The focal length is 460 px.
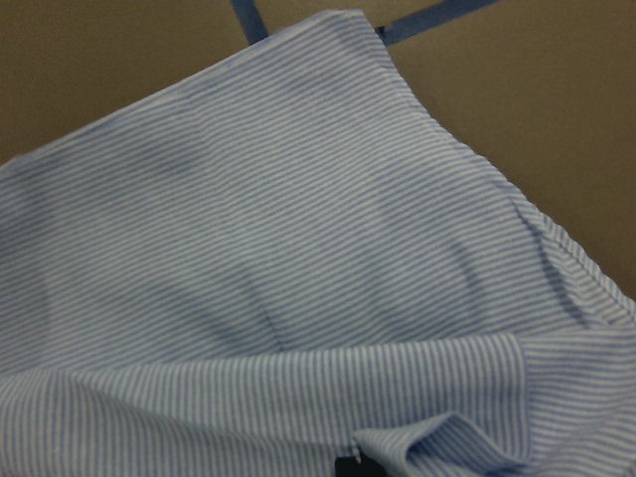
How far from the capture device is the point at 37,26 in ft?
0.681

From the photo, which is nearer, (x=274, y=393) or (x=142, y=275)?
(x=274, y=393)

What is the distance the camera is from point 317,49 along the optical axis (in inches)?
7.57

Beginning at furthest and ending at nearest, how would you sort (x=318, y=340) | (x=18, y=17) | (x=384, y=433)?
1. (x=18, y=17)
2. (x=318, y=340)
3. (x=384, y=433)

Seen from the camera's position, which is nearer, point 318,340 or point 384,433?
point 384,433

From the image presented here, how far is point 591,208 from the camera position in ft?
0.620

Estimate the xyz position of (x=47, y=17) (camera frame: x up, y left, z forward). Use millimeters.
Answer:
(100, 124, 208)

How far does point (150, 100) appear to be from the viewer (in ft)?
0.634

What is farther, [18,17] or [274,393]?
[18,17]

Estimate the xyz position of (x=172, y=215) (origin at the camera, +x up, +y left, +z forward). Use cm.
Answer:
(0.9, 6.0, 18.9)

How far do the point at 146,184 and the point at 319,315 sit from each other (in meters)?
0.090

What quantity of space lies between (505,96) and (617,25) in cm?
6.0

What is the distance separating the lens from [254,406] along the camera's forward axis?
155 millimetres

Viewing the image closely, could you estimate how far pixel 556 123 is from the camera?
0.194 m

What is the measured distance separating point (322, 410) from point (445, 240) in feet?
0.253

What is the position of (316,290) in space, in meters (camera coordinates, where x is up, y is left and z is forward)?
(-0.021, 0.001, 0.176)

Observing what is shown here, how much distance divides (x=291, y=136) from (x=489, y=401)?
0.406 feet

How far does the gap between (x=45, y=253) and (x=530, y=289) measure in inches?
7.53

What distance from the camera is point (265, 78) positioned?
7.60 inches

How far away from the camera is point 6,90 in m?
0.204

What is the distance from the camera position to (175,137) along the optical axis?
0.631 ft

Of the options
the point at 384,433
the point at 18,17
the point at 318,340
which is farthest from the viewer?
the point at 18,17

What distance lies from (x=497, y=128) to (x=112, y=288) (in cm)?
17.2
